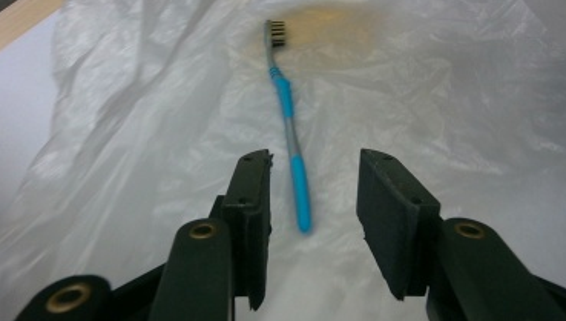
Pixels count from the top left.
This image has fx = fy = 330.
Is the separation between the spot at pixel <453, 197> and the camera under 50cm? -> yep
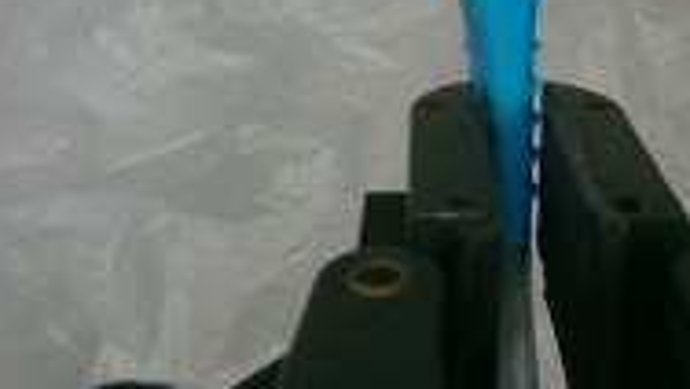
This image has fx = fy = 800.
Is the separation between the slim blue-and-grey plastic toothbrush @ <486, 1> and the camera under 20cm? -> yep
